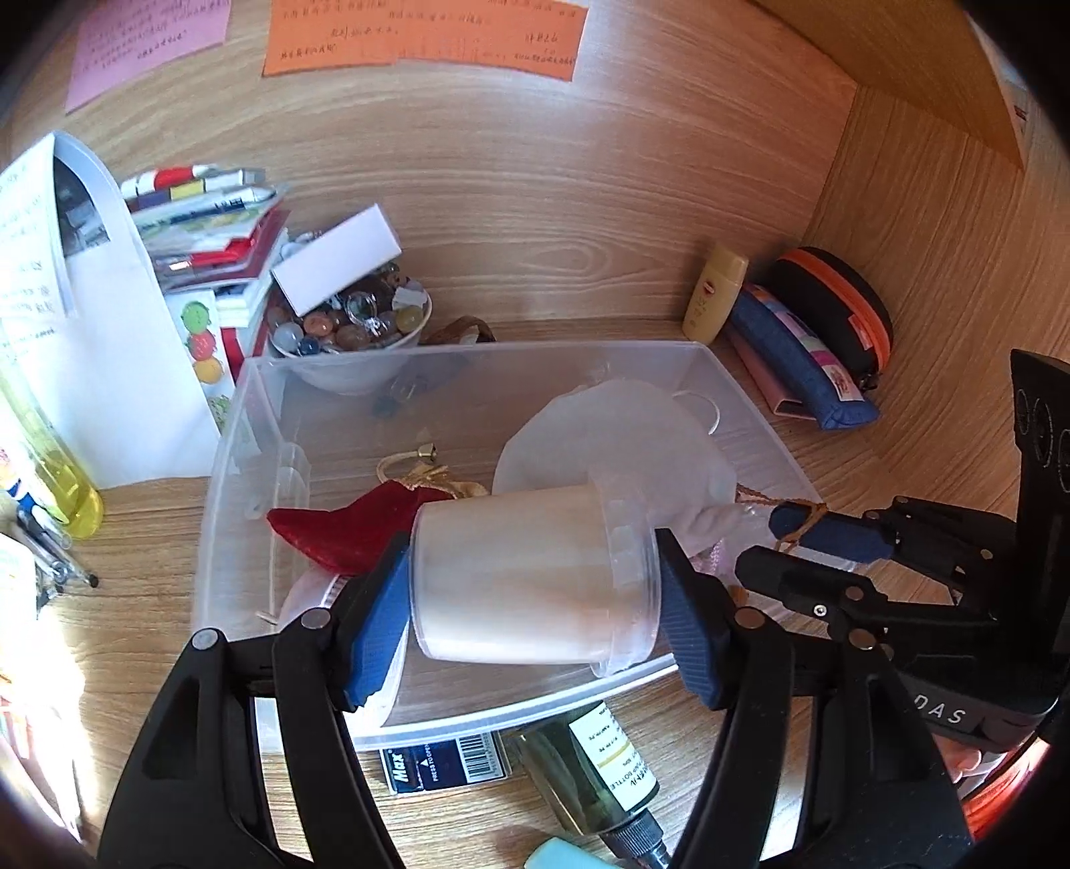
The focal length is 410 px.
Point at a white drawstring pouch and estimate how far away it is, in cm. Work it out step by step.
Position in the image: (618, 426)
Endpoints: (525, 423), (735, 491)
Apparent size = sqrt((735 - 525)**2 + (491 - 423)**2) = 221 px
Real size ~ 9.5 cm
Distance from the camera = focal length * real size / apparent size = 410 * 9.5 / 221 = 17.6 cm
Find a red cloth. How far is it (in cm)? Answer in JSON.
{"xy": [347, 541], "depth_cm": 13.6}
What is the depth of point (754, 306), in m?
0.34
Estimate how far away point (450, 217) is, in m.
0.27
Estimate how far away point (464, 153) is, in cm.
23.3
